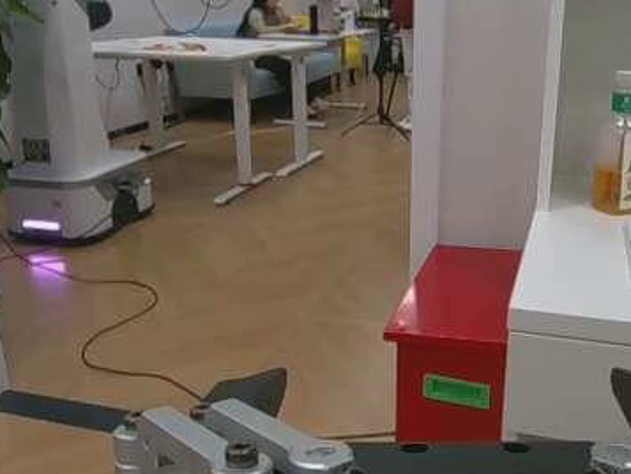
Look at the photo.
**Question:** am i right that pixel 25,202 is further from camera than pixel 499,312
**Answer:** Yep

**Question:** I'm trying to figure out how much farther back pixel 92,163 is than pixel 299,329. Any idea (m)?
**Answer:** 0.80 m

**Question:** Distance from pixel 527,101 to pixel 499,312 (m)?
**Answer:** 0.40 m

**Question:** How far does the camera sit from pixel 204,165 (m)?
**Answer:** 4.31 m

